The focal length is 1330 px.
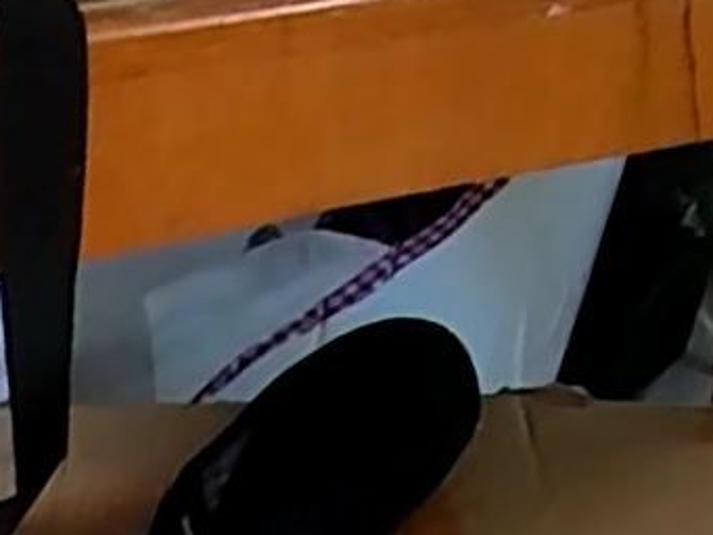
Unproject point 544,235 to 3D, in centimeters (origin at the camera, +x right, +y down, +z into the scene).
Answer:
(14.7, -2.5, 104.2)

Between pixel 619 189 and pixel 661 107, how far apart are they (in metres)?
0.496

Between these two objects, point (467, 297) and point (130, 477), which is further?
point (467, 297)

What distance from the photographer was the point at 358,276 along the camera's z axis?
1041 mm

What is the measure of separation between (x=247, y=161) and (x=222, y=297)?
0.622m

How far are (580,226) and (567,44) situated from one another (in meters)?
0.536

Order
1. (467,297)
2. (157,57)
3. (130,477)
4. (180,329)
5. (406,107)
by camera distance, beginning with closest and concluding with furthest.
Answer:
(157,57)
(406,107)
(130,477)
(467,297)
(180,329)

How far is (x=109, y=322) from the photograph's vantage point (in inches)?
44.16

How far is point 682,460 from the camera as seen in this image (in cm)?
65.8

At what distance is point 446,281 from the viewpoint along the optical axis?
1029 mm

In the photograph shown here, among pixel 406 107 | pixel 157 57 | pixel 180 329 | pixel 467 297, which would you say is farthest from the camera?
pixel 180 329

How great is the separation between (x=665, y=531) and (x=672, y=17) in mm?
238

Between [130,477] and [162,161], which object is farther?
[130,477]

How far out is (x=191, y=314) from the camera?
1127 millimetres

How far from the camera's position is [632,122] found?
56.9 cm

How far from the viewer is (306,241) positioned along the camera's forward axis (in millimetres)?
1093

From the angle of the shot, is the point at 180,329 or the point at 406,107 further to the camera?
the point at 180,329

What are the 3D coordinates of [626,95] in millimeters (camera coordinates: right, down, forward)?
(113, -72, 554)

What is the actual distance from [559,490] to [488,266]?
41.0cm

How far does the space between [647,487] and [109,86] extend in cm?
33.2

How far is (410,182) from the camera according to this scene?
55.5 centimetres

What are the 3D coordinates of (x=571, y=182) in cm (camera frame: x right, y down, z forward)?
(16.9, -6.7, 104.7)

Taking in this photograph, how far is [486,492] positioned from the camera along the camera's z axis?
2.080ft
